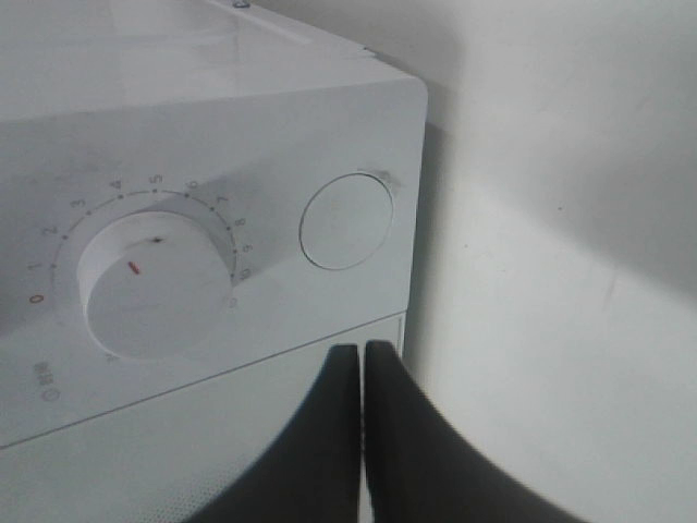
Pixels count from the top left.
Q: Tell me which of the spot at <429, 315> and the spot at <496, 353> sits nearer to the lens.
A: spot at <496, 353>
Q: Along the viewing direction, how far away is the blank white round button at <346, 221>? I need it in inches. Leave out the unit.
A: 7.1
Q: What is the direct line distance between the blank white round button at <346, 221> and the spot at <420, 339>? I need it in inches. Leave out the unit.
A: 3.0
